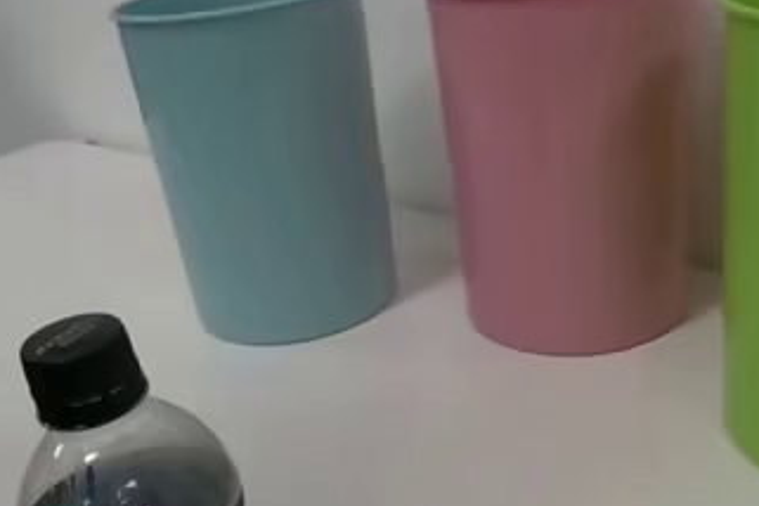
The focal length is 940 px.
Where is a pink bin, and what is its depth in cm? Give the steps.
Pixel: (566, 112)
Opposite edges: (452, 158), (685, 143)
Span in the image = √((685 − 452)² + (158 − 143)²) = 233 px
True span ≈ 13.6 cm
Depth = focal length × true span / span in the image = 940 × 13.6 / 233 = 54.9 cm
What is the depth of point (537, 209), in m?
0.53
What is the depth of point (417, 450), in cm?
50.6
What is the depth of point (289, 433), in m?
0.53
